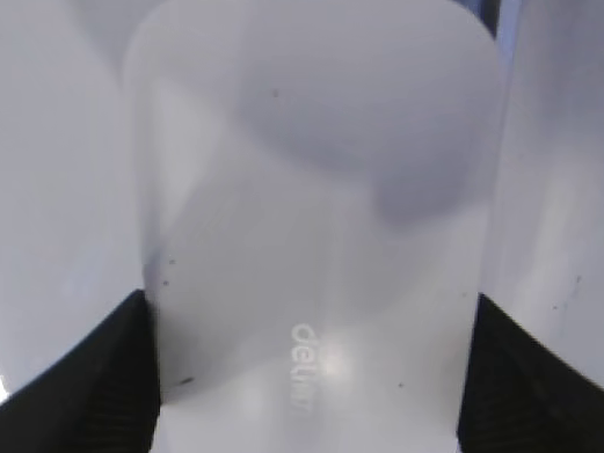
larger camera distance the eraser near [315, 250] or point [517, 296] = point [517, 296]
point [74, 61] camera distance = 12.2 centimetres
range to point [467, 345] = 10.3 centimetres
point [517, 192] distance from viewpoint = 15.4 centimetres
